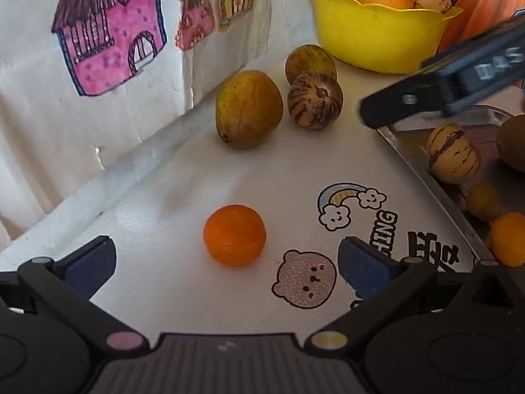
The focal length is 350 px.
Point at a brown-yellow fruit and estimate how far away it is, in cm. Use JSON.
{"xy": [248, 103], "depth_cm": 25.6}
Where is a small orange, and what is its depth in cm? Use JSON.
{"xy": [235, 230], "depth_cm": 17.5}
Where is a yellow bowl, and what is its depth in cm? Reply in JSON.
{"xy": [373, 37], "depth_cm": 36.3}
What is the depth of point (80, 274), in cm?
10.0
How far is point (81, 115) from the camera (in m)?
0.172
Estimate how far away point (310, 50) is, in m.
0.333
